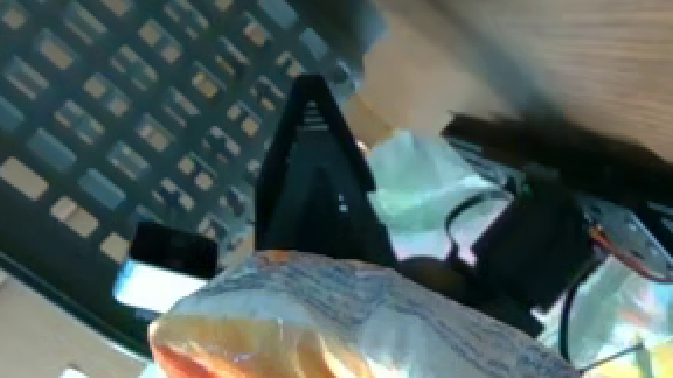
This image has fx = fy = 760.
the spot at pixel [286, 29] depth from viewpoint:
20 inches
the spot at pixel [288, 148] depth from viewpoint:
16 inches
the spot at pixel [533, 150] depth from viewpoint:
19 inches
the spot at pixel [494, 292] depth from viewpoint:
17 inches
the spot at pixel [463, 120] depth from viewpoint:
24 inches
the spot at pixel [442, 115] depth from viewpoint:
26 inches
